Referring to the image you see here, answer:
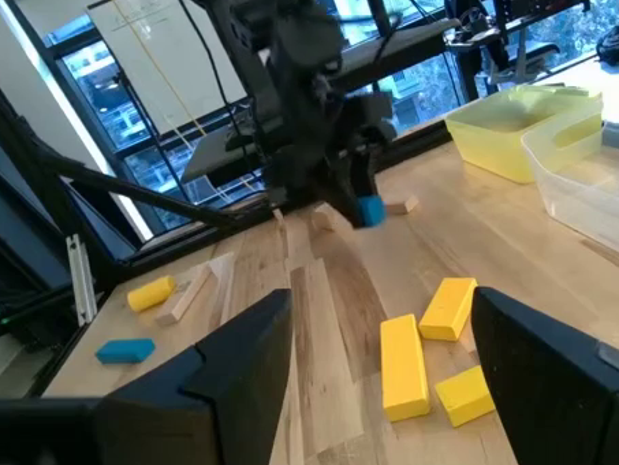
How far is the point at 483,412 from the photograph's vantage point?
0.262 meters

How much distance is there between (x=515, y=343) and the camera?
80mm

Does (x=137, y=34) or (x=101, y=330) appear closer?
(x=101, y=330)

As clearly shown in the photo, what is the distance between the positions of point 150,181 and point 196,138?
0.590 metres

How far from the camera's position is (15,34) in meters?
3.018

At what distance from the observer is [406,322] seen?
1.157 feet

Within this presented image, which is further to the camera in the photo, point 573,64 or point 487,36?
point 573,64

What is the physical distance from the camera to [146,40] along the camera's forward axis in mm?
3049

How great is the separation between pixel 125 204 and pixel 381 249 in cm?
337.9

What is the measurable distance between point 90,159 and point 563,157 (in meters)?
3.488

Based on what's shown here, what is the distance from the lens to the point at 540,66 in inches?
129.69

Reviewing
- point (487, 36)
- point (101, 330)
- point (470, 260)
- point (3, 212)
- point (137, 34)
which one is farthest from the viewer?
point (137, 34)

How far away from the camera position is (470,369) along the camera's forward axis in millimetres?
273

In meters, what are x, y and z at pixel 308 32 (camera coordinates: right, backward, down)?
(-0.001, -0.417, -0.189)

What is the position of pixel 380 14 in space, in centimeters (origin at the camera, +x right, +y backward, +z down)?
(25.8, -157.8, -79.0)

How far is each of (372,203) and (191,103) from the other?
301.1cm

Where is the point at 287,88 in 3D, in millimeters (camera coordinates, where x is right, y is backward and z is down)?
(-22, -464, -150)

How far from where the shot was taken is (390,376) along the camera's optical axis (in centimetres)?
30.8

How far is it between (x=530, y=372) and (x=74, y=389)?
55.0 cm

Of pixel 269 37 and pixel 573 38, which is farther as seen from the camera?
pixel 573 38

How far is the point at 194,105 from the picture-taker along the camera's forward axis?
10.596 feet

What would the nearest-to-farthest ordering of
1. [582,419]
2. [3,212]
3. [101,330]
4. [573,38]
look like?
[582,419]
[101,330]
[3,212]
[573,38]

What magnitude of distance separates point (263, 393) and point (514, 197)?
47.7cm
